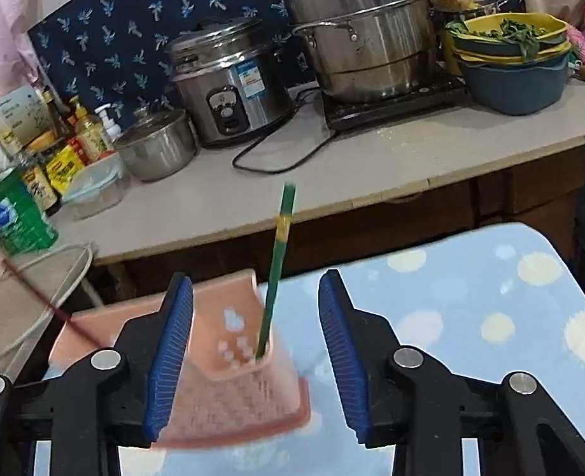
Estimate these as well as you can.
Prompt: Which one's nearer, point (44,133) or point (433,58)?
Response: Looking at point (44,133) and point (433,58), the camera sits closer to point (433,58).

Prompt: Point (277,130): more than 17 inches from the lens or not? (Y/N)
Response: Y

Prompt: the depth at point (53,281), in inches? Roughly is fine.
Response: In this image, the depth of point (53,281) is roughly 22 inches.

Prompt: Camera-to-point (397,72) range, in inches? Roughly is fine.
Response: Point (397,72) has a depth from the camera of 26 inches.

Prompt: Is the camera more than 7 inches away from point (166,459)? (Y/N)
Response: Y

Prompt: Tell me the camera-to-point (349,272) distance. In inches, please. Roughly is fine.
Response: In this image, the depth of point (349,272) is roughly 19 inches.

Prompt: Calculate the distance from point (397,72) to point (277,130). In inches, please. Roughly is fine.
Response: In the real scene, point (397,72) and point (277,130) are separated by 12 inches, point to point.

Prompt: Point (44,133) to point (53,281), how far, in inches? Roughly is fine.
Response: Measured point to point, point (44,133) and point (53,281) are 26 inches apart.

